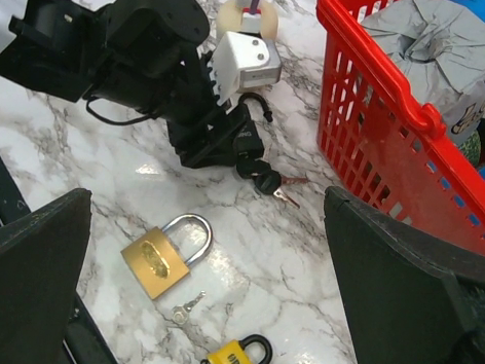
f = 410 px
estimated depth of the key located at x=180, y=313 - 43.5 cm.
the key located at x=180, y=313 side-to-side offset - Left by 3.9 cm.
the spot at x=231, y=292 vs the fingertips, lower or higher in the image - Lower.
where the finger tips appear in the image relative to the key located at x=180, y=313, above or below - Above.
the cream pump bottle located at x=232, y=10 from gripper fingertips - 37.7 cm.
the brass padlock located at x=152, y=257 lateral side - Left.
